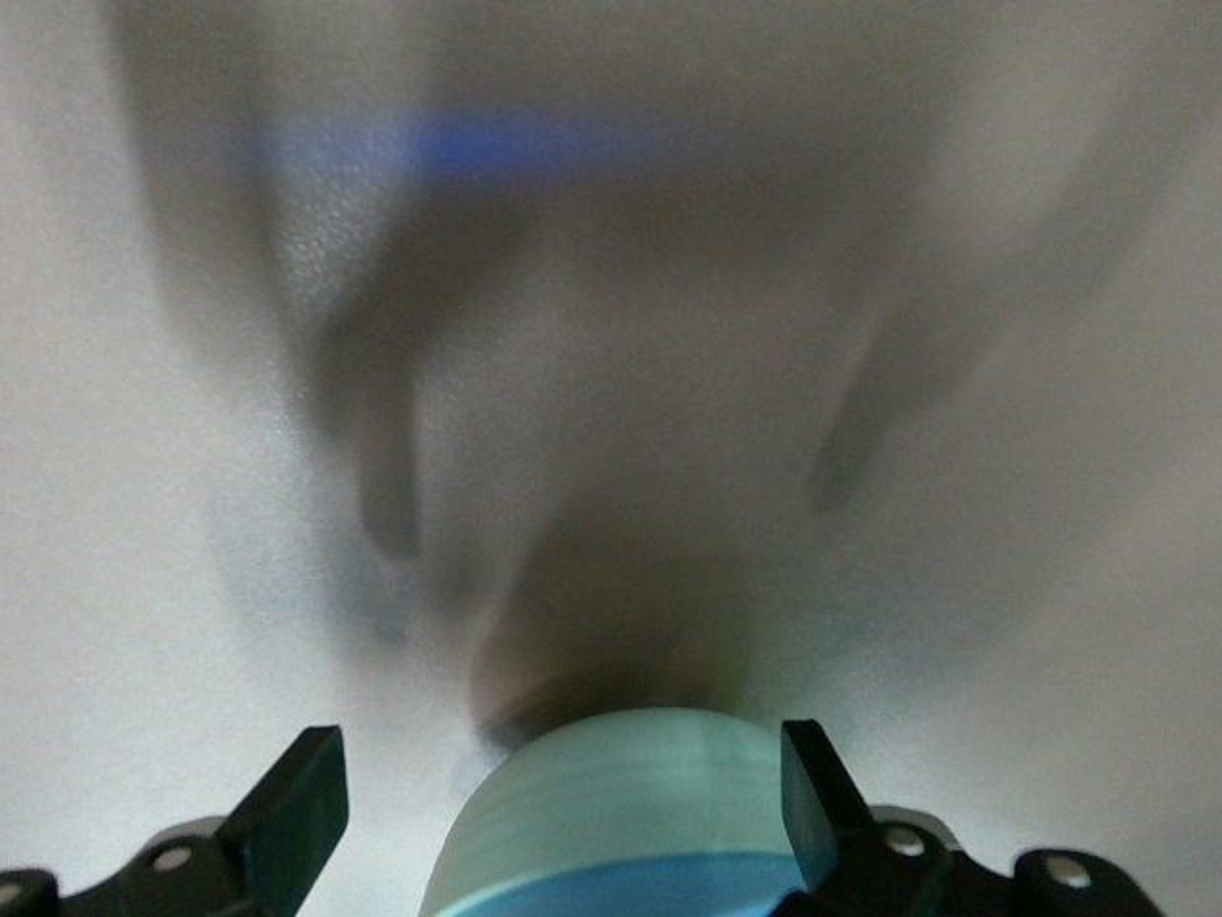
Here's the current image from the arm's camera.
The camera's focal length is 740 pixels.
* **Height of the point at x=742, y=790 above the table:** 1.6 in
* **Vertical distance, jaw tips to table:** 1.1 in
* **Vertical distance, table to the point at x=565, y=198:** 0.0 in
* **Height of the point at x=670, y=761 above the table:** 1.2 in
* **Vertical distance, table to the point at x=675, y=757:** 1.2 in
